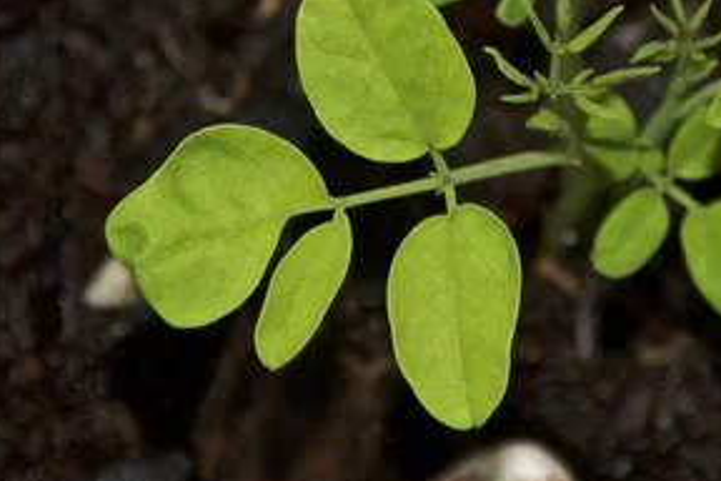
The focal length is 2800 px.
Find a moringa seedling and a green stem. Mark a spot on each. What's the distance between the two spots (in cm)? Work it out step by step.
Moringa seedling: pixel (717, 159), depth ≈ 19.6 cm
Green stem: pixel (454, 179), depth ≈ 18.0 cm
Difference in the image plane ≈ 1.8 cm
Depth difference = 19.6 - 18.0 = 1.6 cm
Distance = sqrt(difference in the image plane^2 + depth difference^2) = sqrt(1.8^2 + 1.6^2) = 2.4 cm
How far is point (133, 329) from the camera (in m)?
0.21
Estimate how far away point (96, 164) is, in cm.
21.9
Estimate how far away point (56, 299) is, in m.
0.22
